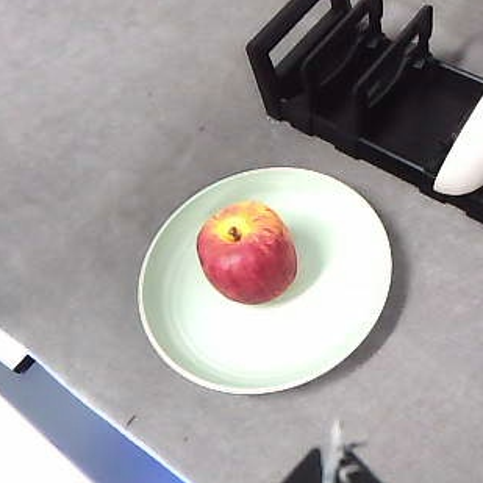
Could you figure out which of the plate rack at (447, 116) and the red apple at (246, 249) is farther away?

The plate rack

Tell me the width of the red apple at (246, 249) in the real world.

About 6.9 centimetres

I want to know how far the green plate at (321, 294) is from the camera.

About 55.0 centimetres

